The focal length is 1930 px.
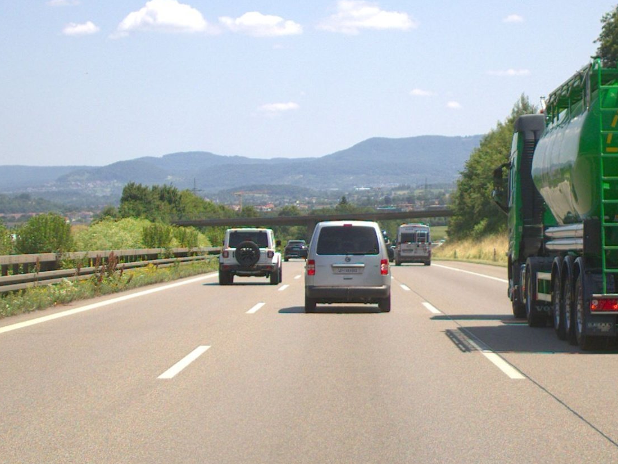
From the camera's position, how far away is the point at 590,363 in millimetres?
23553

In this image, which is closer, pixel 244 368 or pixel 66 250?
pixel 244 368

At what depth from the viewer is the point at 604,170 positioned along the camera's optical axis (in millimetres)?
24784

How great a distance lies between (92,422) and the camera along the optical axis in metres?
15.3

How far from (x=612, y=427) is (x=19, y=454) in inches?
186

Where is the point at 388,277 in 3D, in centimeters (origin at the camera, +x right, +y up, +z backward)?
(152, -86, -3676)

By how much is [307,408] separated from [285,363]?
18.8 feet

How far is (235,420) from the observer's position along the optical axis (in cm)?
1562

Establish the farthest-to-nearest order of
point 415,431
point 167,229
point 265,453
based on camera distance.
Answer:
point 167,229 → point 415,431 → point 265,453

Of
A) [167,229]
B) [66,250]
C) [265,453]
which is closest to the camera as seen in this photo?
[265,453]

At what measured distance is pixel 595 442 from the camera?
14.1m

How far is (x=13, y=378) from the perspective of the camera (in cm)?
1986

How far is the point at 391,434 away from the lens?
1455 cm

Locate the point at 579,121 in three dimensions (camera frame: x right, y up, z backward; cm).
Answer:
(409, 166, -2908)

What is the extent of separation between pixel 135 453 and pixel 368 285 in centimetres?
2353

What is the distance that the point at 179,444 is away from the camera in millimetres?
13848

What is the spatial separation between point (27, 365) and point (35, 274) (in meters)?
18.0

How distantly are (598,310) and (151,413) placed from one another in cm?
1090

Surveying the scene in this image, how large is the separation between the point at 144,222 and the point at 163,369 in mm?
51150

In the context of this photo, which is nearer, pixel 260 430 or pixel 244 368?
pixel 260 430

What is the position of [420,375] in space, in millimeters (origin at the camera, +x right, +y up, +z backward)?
(1187, -1519, -20474)

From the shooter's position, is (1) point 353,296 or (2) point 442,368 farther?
(1) point 353,296

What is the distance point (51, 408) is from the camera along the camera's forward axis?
16.6 metres
